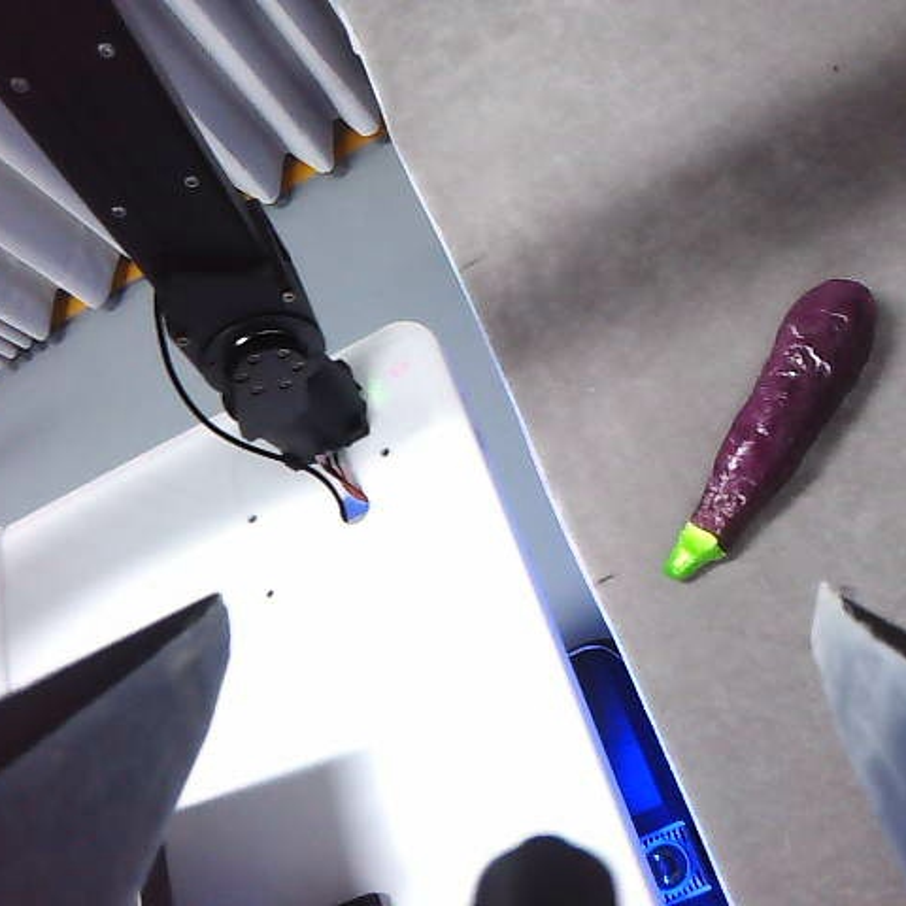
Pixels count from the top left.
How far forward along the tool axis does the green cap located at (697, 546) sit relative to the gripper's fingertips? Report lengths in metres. 0.245 metres
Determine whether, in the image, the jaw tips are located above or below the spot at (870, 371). below
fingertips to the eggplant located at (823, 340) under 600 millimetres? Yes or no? yes
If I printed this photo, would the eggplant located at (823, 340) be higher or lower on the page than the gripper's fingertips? higher
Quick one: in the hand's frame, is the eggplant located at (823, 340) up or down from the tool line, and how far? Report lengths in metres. 0.025 metres down
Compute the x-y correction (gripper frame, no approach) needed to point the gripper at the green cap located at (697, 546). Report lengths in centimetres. 7.9 centimetres right, 11.7 centimetres down
